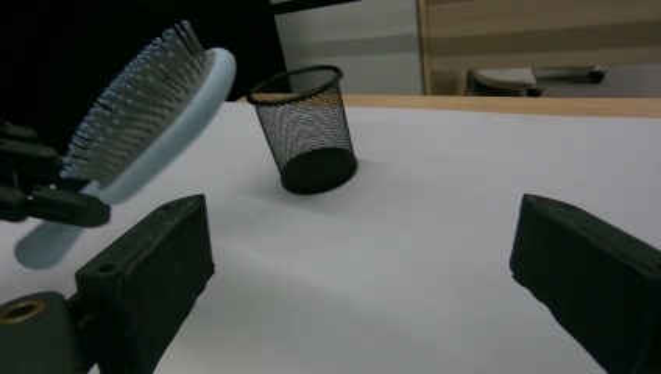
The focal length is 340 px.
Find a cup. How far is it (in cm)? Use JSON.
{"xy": [307, 130], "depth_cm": 29.2}
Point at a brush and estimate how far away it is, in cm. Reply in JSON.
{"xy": [147, 117], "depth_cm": 17.3}
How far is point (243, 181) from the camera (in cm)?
37.9
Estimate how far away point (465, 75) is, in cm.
184.1
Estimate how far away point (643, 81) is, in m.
1.62
